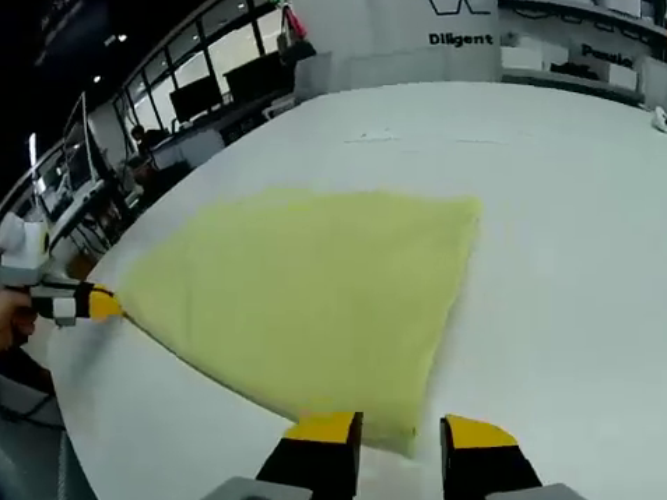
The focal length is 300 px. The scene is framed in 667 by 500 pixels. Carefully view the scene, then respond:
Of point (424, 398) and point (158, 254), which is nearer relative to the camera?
point (424, 398)

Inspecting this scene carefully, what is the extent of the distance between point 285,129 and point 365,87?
0.516m

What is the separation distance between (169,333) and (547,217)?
0.351 meters

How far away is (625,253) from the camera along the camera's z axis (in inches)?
5.83

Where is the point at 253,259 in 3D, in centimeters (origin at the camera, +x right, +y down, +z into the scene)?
(-7.5, 0.7, 27.0)

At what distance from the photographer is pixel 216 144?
2037 millimetres

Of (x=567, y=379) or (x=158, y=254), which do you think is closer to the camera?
(x=567, y=379)

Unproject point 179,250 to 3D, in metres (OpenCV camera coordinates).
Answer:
(-0.200, -0.004, 0.345)

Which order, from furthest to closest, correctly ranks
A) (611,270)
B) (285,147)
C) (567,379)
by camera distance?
1. (285,147)
2. (611,270)
3. (567,379)

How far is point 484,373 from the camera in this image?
0.130 m

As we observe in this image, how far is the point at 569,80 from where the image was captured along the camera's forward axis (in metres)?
1.173

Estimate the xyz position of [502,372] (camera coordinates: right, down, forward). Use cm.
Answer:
(8.7, 6.4, 12.7)

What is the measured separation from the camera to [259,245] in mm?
286

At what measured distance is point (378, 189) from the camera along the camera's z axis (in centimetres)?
31.2

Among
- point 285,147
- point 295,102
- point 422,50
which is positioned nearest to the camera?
point 285,147

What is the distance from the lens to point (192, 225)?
38.9cm

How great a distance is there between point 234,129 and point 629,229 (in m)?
2.368

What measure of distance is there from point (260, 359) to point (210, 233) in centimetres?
21.3

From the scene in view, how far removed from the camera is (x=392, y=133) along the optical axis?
1.491 ft

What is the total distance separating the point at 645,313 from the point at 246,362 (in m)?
0.276

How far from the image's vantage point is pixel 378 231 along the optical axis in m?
0.248

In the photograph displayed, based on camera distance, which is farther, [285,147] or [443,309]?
[285,147]

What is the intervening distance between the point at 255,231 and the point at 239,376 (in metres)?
0.170
